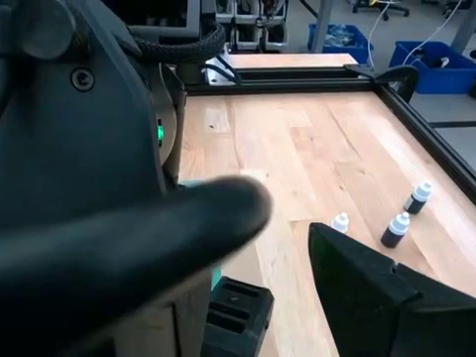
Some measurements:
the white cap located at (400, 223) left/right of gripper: right
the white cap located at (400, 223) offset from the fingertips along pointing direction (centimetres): 21.0
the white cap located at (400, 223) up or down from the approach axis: down
